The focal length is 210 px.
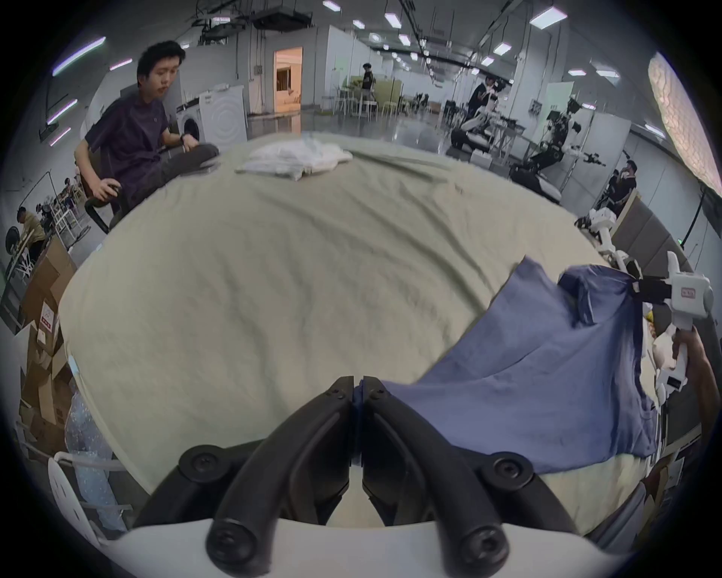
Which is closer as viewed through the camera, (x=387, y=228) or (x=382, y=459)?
(x=382, y=459)

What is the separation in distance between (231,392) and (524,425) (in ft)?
0.978

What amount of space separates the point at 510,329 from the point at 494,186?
0.598 m

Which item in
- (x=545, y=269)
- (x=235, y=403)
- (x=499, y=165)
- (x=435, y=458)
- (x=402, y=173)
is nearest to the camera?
(x=435, y=458)

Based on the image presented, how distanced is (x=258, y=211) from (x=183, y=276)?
17.4 centimetres

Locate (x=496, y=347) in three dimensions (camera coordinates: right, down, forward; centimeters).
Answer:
(15.7, 6.7, 21.0)

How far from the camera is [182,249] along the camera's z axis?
270 millimetres

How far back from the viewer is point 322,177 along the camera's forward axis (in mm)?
445

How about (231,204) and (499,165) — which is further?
(499,165)

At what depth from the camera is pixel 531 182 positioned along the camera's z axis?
5.569 feet

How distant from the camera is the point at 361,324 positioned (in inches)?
8.82

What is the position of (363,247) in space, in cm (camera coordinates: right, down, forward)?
(0.2, -6.0, 29.9)

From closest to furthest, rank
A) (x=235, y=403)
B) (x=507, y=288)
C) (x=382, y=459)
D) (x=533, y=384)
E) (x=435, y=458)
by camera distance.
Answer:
(x=435, y=458) < (x=382, y=459) < (x=235, y=403) < (x=533, y=384) < (x=507, y=288)

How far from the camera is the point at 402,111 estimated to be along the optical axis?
4546 millimetres

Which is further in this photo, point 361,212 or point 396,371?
point 361,212

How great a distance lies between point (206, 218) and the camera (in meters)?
0.325

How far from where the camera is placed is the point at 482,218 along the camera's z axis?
0.405m

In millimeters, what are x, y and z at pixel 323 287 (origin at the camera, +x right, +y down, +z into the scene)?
(-45, -2, 250)

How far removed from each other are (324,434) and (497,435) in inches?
7.38

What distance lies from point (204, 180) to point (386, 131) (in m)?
3.733

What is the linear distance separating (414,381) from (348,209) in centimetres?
29.5

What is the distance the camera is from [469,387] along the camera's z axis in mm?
180

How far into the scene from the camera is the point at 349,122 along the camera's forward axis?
3468 mm
